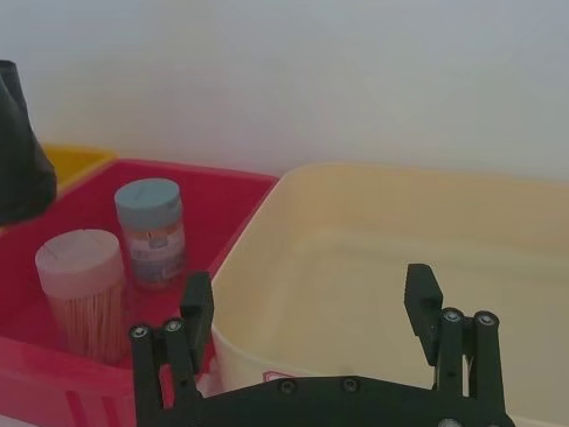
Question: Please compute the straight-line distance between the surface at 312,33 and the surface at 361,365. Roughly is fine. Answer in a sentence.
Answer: The distance separating the surface at 312,33 and the surface at 361,365 is roughly 26 cm.

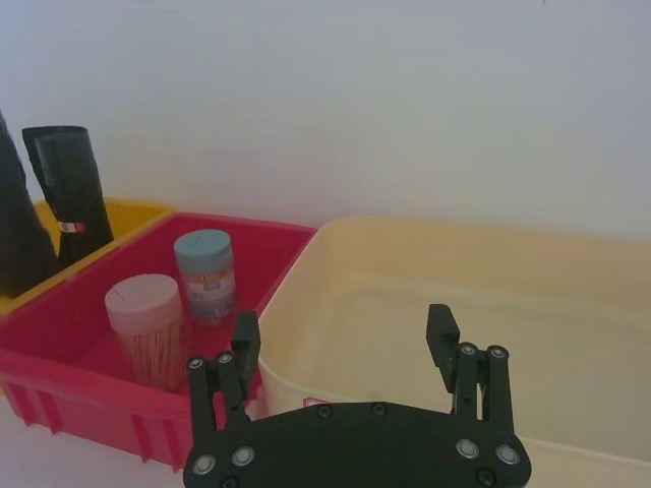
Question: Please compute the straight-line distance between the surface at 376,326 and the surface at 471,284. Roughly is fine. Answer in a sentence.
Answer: The distance separating the surface at 376,326 and the surface at 471,284 is roughly 11 cm.

